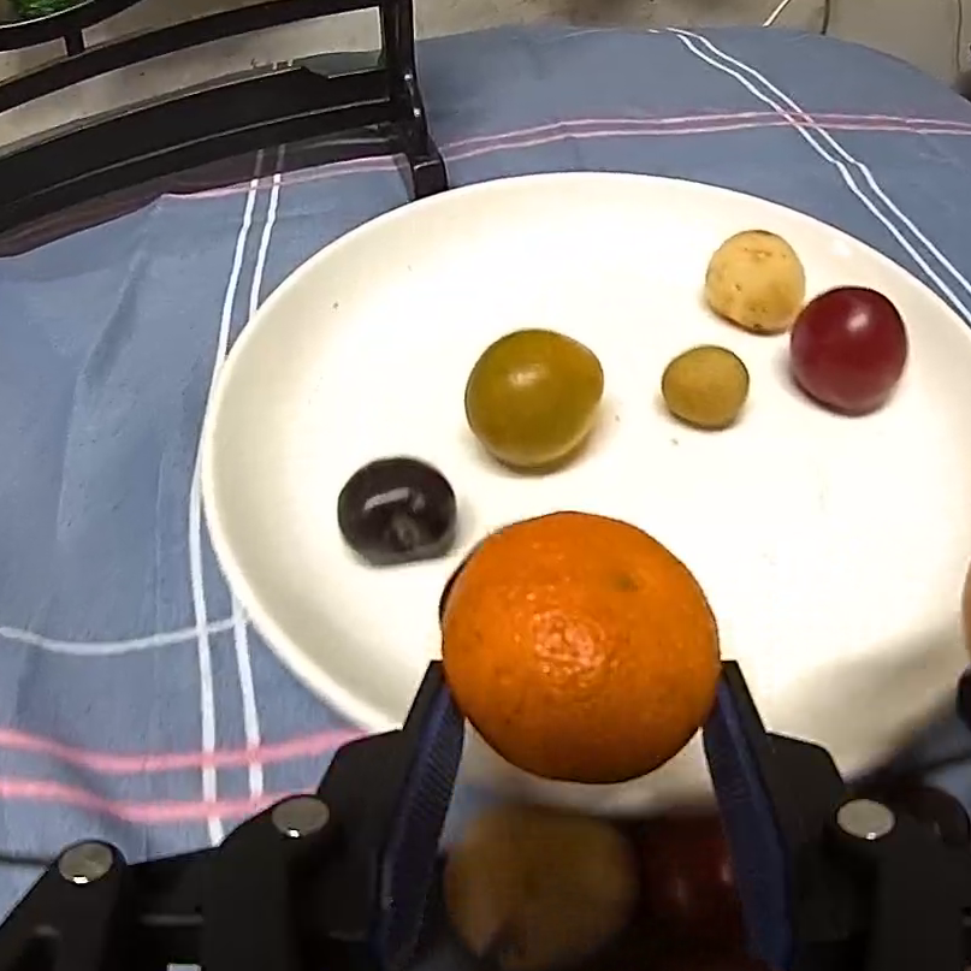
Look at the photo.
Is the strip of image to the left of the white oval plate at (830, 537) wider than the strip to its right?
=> yes
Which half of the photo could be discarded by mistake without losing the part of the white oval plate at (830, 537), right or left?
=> left
